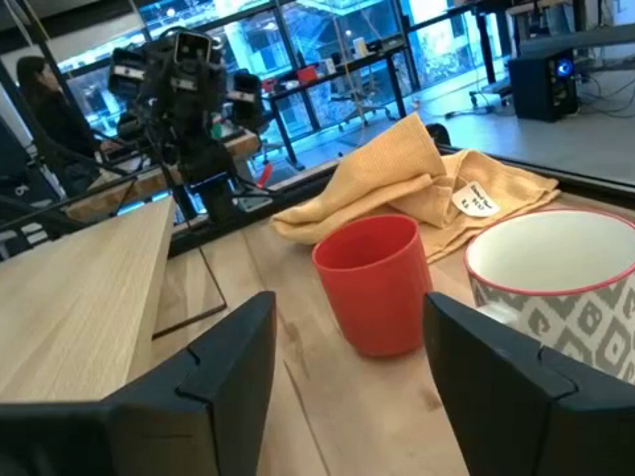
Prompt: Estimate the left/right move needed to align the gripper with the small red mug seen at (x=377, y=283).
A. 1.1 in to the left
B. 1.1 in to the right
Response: B. 1.1 in to the right

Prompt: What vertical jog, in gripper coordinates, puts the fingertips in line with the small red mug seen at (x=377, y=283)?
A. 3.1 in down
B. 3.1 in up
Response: A. 3.1 in down

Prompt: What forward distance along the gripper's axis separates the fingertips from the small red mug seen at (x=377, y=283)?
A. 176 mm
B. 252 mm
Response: A. 176 mm

